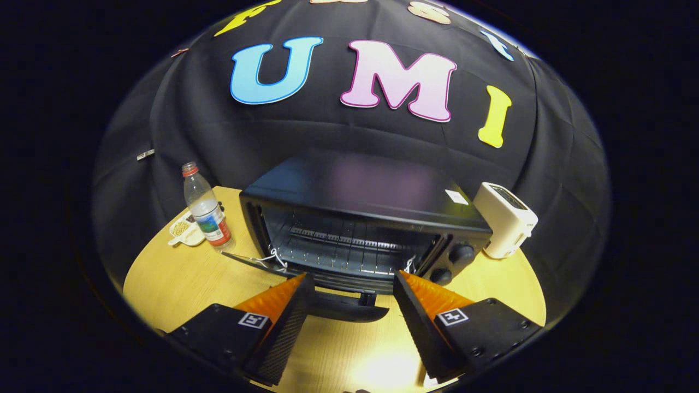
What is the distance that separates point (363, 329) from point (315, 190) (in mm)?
264

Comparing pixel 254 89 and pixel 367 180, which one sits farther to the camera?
pixel 254 89

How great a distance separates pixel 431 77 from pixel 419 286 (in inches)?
24.48

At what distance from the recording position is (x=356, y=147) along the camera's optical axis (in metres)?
0.534

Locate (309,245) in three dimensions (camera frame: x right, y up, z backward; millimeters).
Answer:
(-88, -105, -329)

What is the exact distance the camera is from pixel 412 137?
1.680 ft

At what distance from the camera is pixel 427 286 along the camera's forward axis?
4.23 inches

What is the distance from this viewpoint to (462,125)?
474 millimetres

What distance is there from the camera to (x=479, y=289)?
269 millimetres

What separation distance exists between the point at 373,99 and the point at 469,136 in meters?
0.369

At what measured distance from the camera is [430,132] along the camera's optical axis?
499 millimetres

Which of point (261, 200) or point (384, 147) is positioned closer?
point (261, 200)

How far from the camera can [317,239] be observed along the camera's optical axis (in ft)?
1.121

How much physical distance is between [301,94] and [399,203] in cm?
48.7

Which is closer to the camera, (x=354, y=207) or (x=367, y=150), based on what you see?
(x=354, y=207)

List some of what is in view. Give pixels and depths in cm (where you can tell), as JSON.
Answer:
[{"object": "toaster oven", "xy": [360, 218], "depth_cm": 19.3}, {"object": "wire rack", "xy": [344, 245]}, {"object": "white toaster", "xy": [505, 218]}, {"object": "wooden counter", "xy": [175, 278]}, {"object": "small white dish", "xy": [183, 232]}, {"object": "upright clear plastic bottle", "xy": [206, 210]}]

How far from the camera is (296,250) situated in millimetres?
314

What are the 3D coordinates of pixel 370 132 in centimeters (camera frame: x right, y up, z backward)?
(4.9, 23.6, -50.7)
